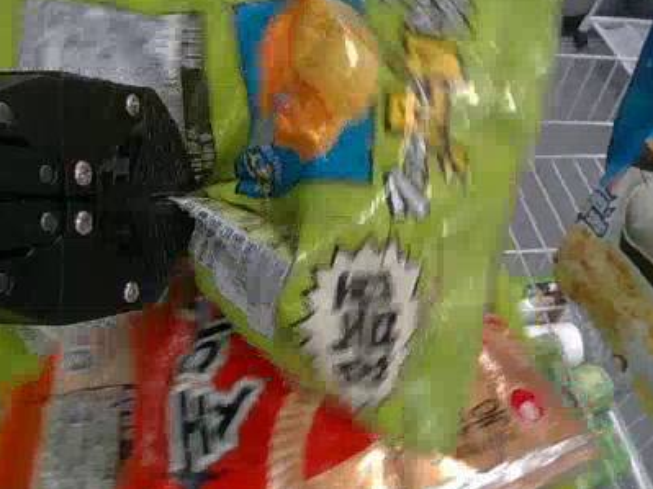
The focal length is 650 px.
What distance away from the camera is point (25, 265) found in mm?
128

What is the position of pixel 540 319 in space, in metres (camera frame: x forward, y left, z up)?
(0.717, -0.243, -0.086)

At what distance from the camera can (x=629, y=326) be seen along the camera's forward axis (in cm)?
41.7

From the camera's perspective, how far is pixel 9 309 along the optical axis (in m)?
0.13

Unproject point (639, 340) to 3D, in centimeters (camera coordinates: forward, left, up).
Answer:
(41.1, -20.7, -6.5)

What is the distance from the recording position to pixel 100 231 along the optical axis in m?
0.14

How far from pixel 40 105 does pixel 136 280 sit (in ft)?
0.15

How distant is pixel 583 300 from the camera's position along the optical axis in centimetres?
45.9

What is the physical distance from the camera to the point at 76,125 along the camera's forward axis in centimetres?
13.5

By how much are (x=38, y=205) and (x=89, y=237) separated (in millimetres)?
16

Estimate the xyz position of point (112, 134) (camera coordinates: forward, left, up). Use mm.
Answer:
(144, 46, 24)

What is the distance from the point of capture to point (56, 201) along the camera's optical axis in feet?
0.44

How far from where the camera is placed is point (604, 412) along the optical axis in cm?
67.5

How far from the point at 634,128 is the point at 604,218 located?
68 mm

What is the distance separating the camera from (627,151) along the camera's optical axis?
0.44 m

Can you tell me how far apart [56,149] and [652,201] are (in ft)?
1.24
